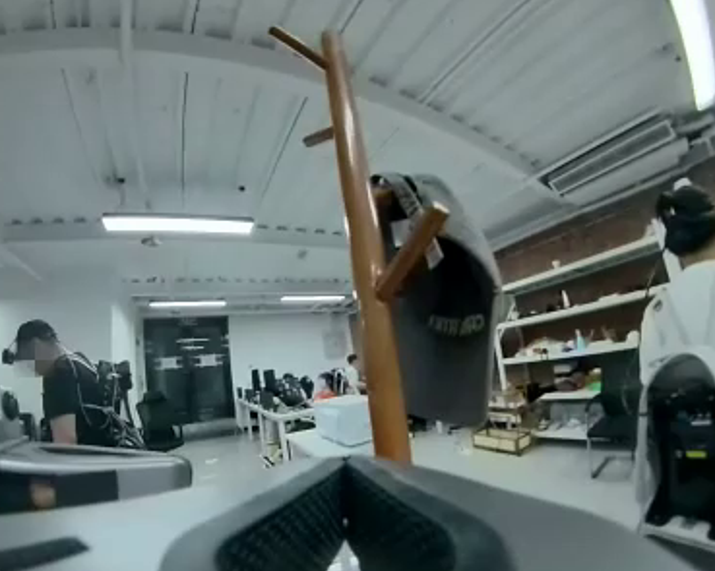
which is deeper pixel <84, 328> or pixel <154, 210>
Answer: pixel <84, 328>
What's the camera's distance to pixel <297, 424>?
Answer: 3.26 m
pole visible? Return a boolean.
Answer: true
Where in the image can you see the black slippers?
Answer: no black slippers in view
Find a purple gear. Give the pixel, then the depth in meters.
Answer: not in the image
